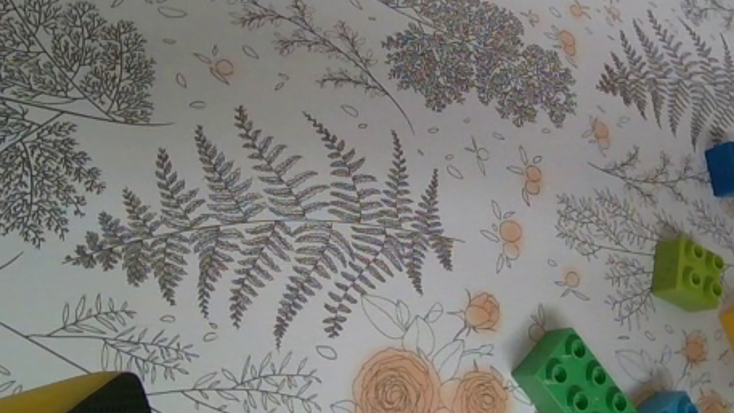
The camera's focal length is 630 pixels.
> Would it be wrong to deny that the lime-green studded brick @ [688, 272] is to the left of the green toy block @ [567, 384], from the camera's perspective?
No.
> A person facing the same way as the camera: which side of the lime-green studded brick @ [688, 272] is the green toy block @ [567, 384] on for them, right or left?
Left.
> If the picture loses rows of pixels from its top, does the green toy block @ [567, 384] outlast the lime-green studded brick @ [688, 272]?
Yes.
